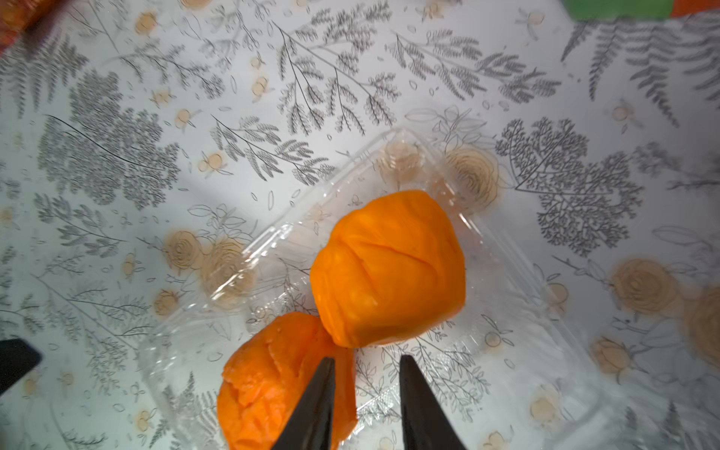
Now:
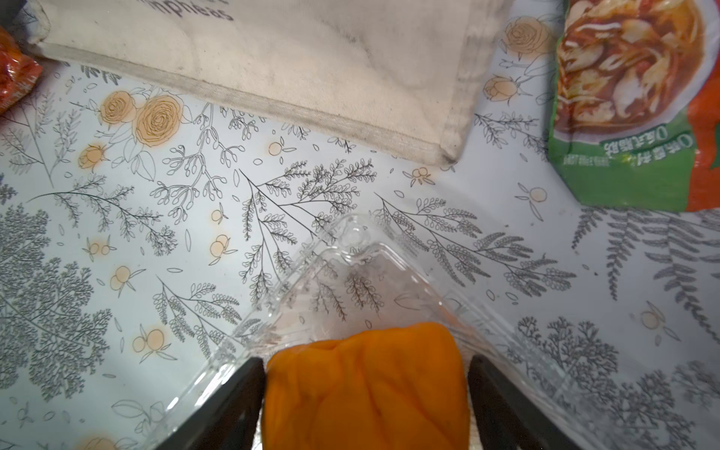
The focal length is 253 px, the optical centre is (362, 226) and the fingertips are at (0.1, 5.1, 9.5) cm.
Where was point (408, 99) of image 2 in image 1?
out of view
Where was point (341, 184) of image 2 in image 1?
[361, 25]
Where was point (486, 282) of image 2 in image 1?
[483, 95]
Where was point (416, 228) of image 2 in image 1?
[425, 57]
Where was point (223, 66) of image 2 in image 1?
out of view
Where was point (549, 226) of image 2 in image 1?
[543, 44]
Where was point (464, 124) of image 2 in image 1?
out of view
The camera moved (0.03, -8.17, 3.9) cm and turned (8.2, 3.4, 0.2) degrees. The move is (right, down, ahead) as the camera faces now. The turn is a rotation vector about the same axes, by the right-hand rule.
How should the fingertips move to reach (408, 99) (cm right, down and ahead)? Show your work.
Same point in image 1: out of view, so can't triangulate
Depth by eye ≈ 14.7 cm
Right of the camera ≈ 2.7 cm
Down from the camera ≈ -6.9 cm
Offset = (right, down, depth) - fingertips = (2.7, -6.9, 14.7) - (0.1, 5.1, 9.5) = (2.6, -12.0, 5.2) cm
Between the fingers? no
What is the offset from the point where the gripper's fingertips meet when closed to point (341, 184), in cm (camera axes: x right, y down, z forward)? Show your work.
Same point in image 1: (361, 25)
Lens distortion: small, but non-square pixels can throw off triangulation
Depth by eye ≈ 15.6 cm
Right of the camera ≈ -1.3 cm
Down from the camera ≈ -2.4 cm
Offset = (right, down, depth) - fingertips = (-1.3, -2.4, 15.6) - (0.1, 5.1, 9.5) = (-1.4, -7.5, 6.1) cm
Between the fingers? no
